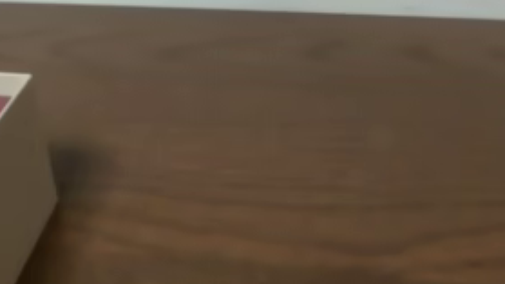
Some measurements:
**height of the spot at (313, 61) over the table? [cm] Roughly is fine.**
0 cm

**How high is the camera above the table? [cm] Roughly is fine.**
25 cm

